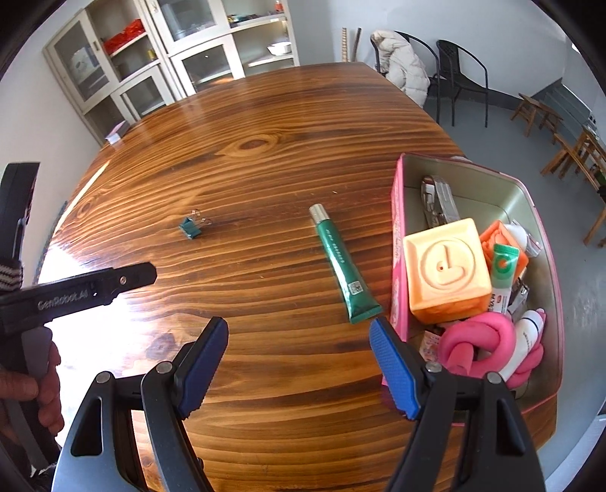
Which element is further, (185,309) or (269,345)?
(185,309)

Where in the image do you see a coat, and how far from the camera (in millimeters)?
(403, 72), 1096 millimeters

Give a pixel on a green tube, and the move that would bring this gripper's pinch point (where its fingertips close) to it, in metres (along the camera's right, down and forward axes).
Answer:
[341,262], offset (0.038, -0.033, 0.074)

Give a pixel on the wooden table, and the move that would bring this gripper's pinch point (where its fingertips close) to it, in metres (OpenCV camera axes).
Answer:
[264,159], offset (-0.049, -0.180, 0.184)

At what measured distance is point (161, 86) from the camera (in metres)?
1.058

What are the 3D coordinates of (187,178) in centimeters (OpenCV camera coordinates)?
(-17.7, -12.7, 32.6)

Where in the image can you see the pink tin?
(397,211)

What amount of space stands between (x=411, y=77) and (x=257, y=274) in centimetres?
174.0

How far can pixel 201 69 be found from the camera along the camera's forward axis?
1.101 metres

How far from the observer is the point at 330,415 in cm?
15.9

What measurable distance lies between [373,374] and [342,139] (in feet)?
1.021

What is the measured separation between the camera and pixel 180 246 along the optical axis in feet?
0.861

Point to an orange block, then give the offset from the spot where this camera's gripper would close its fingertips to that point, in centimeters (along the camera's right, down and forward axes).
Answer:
(447, 268), offset (9.1, -3.0, -0.8)

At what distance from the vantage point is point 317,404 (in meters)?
0.166

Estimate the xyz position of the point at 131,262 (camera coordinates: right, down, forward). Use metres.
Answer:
(-0.232, 0.005, 0.266)

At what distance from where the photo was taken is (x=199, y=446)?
153 millimetres

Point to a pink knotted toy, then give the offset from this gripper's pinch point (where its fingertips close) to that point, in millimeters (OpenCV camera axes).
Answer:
(479,346), offset (117, 21, -20)

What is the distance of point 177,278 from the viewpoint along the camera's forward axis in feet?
0.792

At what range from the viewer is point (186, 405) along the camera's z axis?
61 mm

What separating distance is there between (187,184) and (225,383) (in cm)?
28.5

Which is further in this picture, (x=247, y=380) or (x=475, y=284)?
(x=247, y=380)

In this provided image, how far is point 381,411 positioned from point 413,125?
0.417 m

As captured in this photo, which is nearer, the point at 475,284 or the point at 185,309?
the point at 475,284
